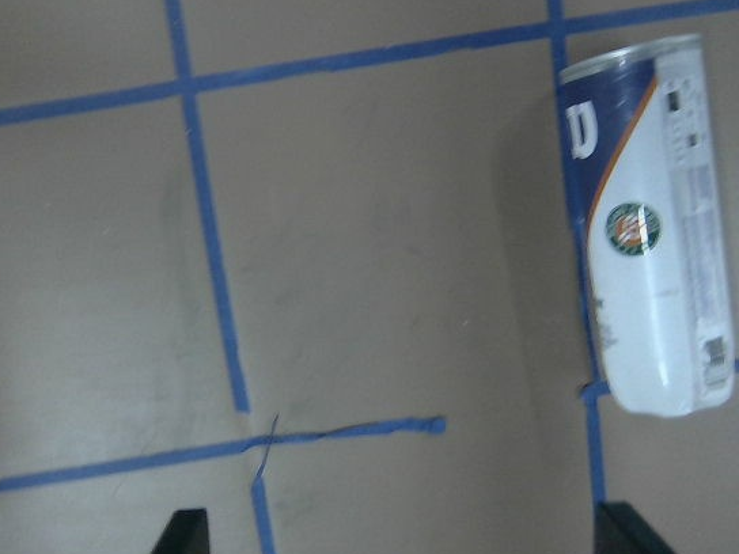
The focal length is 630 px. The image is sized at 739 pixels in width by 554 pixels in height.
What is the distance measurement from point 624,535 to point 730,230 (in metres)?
0.372

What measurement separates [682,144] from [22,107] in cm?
39.6

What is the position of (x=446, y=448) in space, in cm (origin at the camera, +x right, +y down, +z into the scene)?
(5.4, 12.1, 44.2)

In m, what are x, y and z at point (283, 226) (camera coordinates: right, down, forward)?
(-0.057, -0.034, 0.416)

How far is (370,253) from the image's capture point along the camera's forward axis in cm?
42.2

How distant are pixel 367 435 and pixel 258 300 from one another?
12.0 cm

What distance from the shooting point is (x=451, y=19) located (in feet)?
1.335

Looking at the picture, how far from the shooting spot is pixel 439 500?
446 millimetres

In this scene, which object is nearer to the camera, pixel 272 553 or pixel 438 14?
pixel 438 14

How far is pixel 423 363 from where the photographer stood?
43.3 cm

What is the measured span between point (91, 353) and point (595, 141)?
0.346 m

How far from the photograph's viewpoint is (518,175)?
422 millimetres

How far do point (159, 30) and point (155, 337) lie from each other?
197mm

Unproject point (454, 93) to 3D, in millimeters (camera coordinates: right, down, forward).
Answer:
(55, -119, 413)

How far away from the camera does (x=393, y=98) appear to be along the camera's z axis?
1.347ft

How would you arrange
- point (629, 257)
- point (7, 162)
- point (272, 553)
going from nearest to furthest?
point (629, 257)
point (7, 162)
point (272, 553)

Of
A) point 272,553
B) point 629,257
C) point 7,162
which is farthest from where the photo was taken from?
point 272,553

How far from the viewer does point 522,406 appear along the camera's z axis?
44.2cm

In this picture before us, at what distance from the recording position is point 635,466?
453 millimetres

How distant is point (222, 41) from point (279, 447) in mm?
271

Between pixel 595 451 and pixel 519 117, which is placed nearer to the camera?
pixel 519 117

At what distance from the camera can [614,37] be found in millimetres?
416
